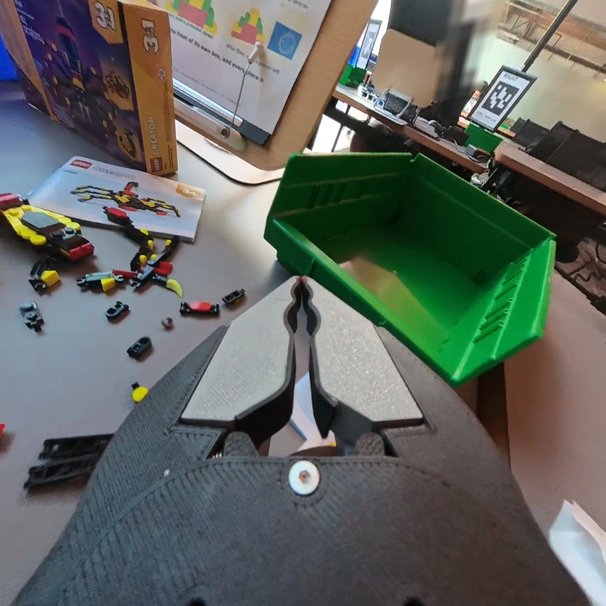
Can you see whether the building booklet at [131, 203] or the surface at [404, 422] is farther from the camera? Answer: The building booklet at [131, 203]
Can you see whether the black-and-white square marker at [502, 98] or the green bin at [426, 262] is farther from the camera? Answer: The black-and-white square marker
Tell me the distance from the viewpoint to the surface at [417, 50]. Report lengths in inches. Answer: 46.7 inches
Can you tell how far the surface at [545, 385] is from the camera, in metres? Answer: 0.243 metres
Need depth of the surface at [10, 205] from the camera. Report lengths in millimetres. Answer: 191 millimetres
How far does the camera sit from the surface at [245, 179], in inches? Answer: 14.5 inches
